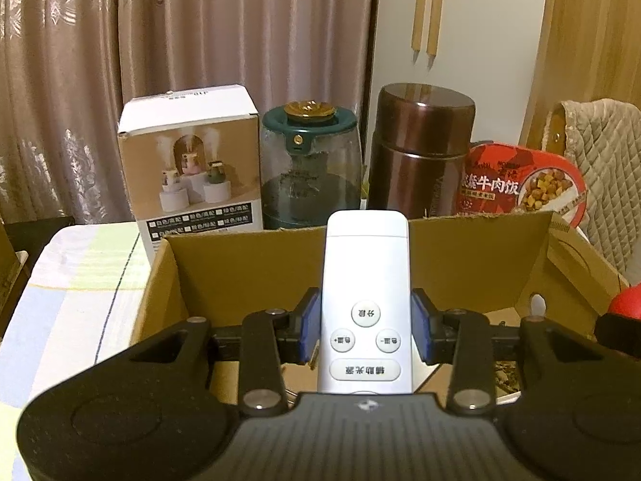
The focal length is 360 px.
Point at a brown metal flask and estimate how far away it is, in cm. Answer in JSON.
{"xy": [423, 125], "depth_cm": 36.3}
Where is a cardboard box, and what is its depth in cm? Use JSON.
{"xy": [191, 145], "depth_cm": 28.7}
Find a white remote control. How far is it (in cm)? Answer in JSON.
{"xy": [365, 356], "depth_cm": 13.2}
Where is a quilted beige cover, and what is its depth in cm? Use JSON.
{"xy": [616, 145], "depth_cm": 56.1}
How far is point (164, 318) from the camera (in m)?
0.19
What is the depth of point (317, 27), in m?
1.12
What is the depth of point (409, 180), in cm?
39.3
